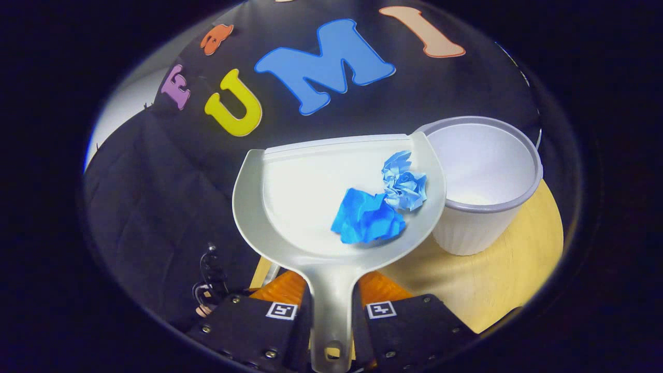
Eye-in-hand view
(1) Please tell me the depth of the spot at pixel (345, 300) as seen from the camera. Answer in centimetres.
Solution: Its depth is about 8.9cm.
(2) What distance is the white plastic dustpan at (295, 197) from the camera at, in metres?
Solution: The camera is 0.167m from the white plastic dustpan at (295, 197).
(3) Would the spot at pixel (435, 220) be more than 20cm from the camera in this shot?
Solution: Nope
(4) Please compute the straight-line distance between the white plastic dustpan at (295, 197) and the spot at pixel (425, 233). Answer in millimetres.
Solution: Roughly 127mm.
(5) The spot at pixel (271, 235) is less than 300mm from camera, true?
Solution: Yep
